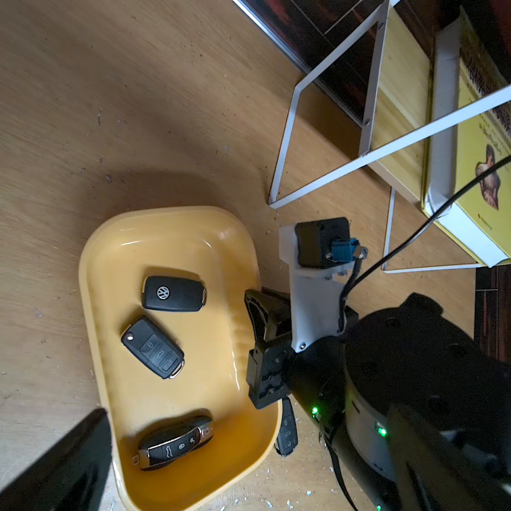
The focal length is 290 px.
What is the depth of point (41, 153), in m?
0.271
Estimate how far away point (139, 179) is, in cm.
32.0
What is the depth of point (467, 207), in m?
0.306
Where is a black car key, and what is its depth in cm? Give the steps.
Location: (148, 343)
Opposite edges: (129, 326), (179, 372)
Apparent size = √((179 - 129)² + (372 - 326)²) = 68 px
Real size ≈ 6.8 cm
Depth = focal length × real size / apparent size = 290 × 6.8 / 68 = 29.0 cm
